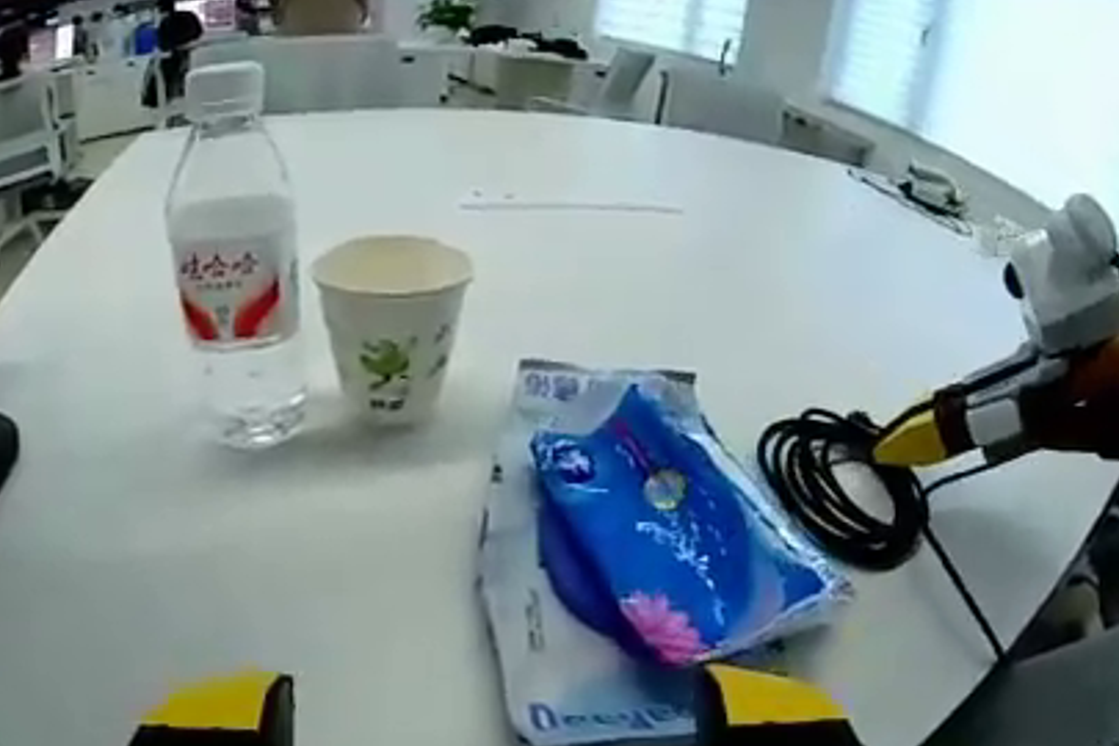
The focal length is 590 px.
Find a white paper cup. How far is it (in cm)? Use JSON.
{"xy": [407, 316], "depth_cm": 24.3}
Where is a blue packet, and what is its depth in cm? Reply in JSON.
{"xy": [664, 551], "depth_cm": 20.9}
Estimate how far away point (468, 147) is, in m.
0.773
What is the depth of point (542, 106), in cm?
267.9
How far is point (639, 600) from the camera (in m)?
0.191
